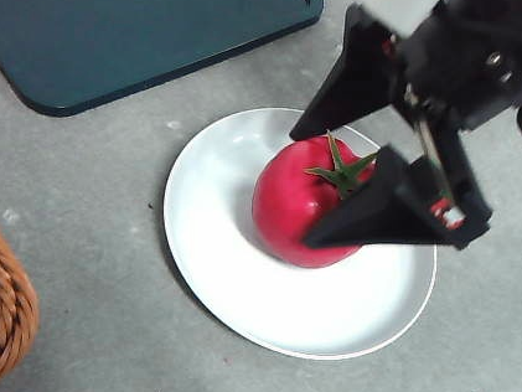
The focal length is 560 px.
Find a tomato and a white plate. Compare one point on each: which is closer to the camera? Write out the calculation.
Tomato: at (315, 173), depth ≈ 32.3 cm
White plate: at (340, 310), depth ≈ 36.4 cm
Comparison: 32.3 < 36.4
Closer to the camera: tomato
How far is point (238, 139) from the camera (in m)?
0.392
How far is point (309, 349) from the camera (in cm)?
34.2
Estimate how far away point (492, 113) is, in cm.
27.3
